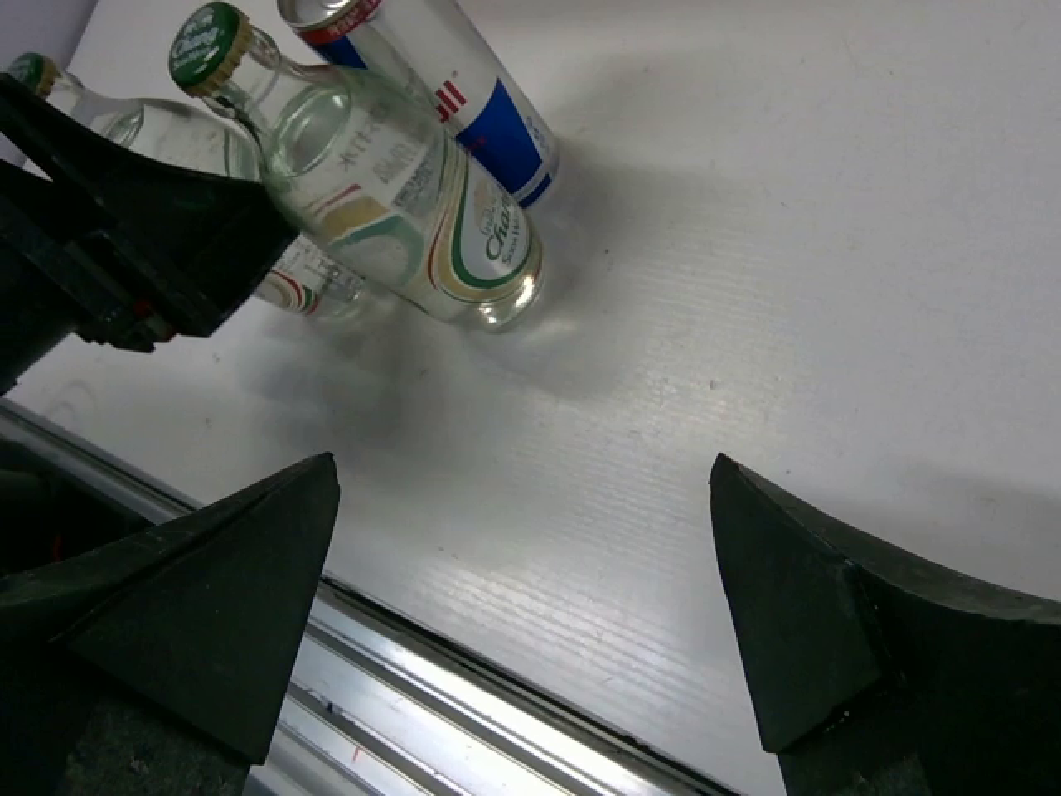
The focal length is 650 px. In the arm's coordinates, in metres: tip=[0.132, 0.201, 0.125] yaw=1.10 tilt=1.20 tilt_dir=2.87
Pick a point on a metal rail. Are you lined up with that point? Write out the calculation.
Metal rail: pixel (498, 713)
Going straight down, the gripper lands at: (678, 519)
Offset right in the picture ≈ -0.078 m
Offset up in the picture ≈ -0.077 m
Picture right, in the arm's axes = (cos(yaw), sin(yaw)) = (cos(1.10), sin(1.10)) = (0.454, 0.891)
Picture up, in the arm's axes = (-sin(yaw), cos(yaw)) = (-0.891, 0.454)
Move = offset right × picture right + offset up × picture up = -0.078 × (0.454, 0.891) + (-0.077) × (-0.891, 0.454) = (0.033, -0.104) m
New position = tip + move = (0.132, 0.201) + (0.033, -0.104) = (0.165, 0.097) m
Length of the move = √(0.033² + (-0.104)²) = 0.109 m
Lined up (within 0.02 m)? 0.109 ≥ 0.02, so no
